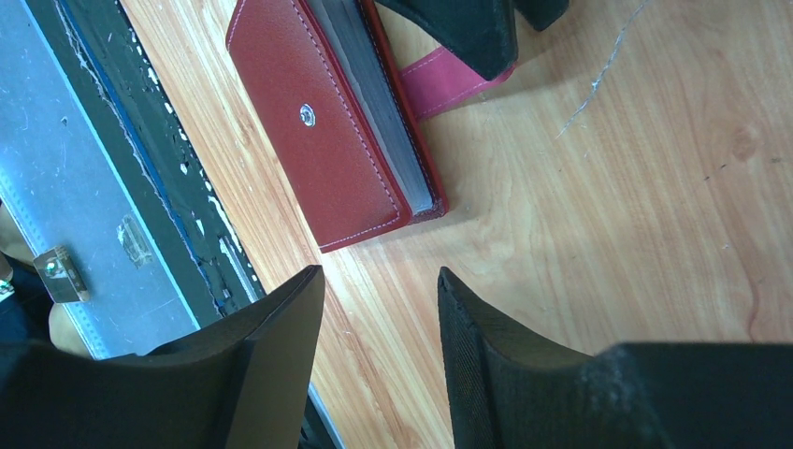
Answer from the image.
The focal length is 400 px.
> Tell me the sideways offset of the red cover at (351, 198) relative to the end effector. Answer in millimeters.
10 left
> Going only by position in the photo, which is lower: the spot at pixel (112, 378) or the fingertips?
the spot at pixel (112, 378)
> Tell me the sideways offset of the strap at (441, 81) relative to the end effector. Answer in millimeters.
24 right
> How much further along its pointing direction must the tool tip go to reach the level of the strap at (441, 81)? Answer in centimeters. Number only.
6
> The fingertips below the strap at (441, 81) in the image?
yes
